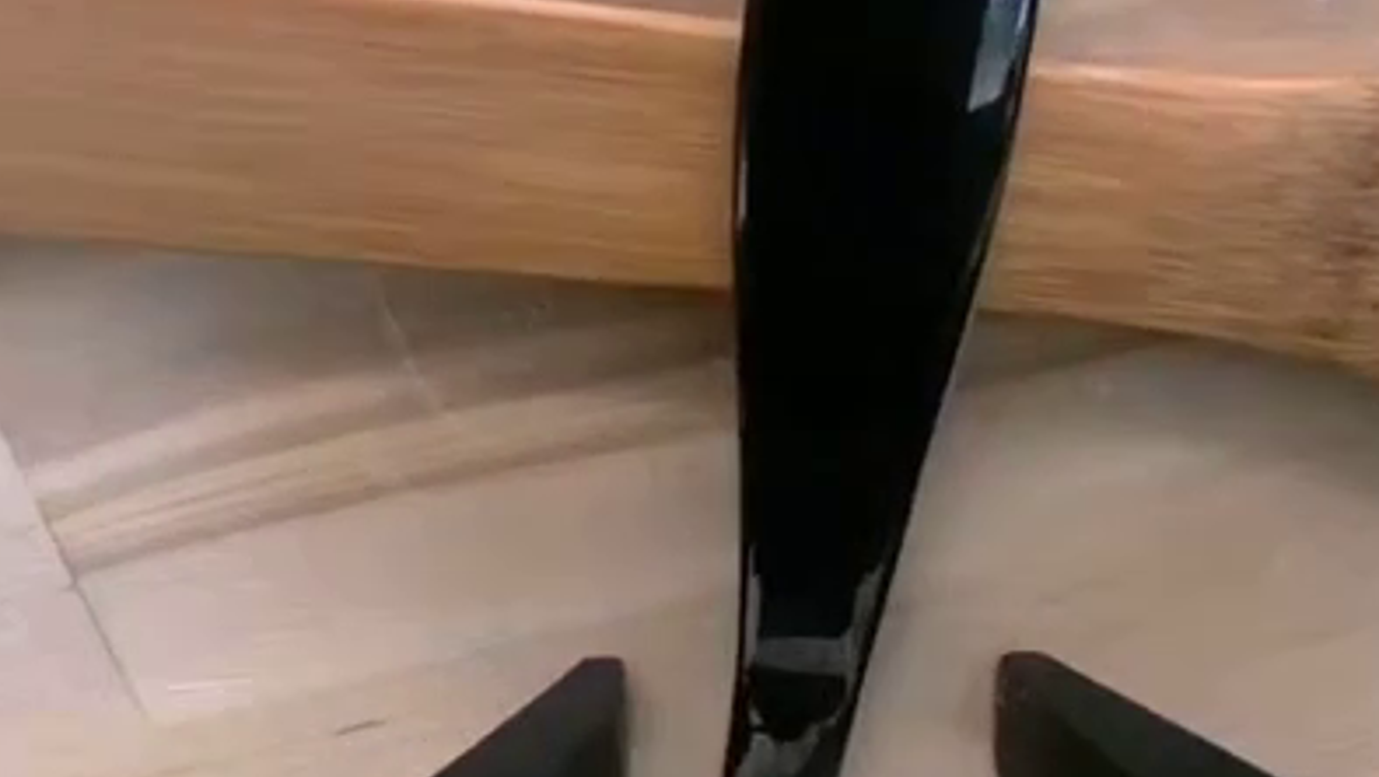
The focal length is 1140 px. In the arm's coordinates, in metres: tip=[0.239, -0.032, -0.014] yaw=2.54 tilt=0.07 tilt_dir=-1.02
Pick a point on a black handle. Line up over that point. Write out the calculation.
Black handle: at (824, 397)
Where the gripper would land: (829, 693)
Error right in the picture ≈ -0.001 m
Error up in the picture ≈ 0.030 m
Picture right, in the arm's axes = (cos(yaw), sin(yaw)) = (cos(2.54), sin(2.54)) = (-0.824, 0.566)
Picture up, in the arm's axes = (-sin(yaw), cos(yaw)) = (-0.566, -0.824)
Move = error right × picture right + error up × picture up = -0.001 × (-0.824, 0.566) + 0.030 × (-0.566, -0.824) = (-0.016, -0.025) m
New position = tip + move = (0.239, -0.032) + (-0.016, -0.025) = (0.223, -0.057) m
Length of the move = √((-0.016)² + (-0.025)²) = 0.030 m
Lined up already (within 0.02 m)? 0.030 ≥ 0.02, so no
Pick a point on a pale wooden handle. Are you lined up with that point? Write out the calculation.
Pale wooden handle: at (211, 117)
Where the gripper would land: (829, 693)
Error right in the picture ≈ -0.053 m
Error up in the picture ≈ 0.053 m
Picture right, in the arm's axes = (cos(yaw), sin(yaw)) = (cos(2.54), sin(2.54)) = (-0.824, 0.566)
Picture up, in the arm's axes = (-sin(yaw), cos(yaw)) = (-0.566, -0.824)
Move = error right × picture right + error up × picture up = -0.053 × (-0.824, 0.566) + 0.053 × (-0.566, -0.824) = (0.014, -0.074) m
New position = tip + move = (0.239, -0.032) + (0.014, -0.074) = (0.253, -0.106) m
Length of the move = √(0.014² + (-0.074)²) = 0.075 m
Lined up (within 0.02 m)? 0.075 ≥ 0.02, so no
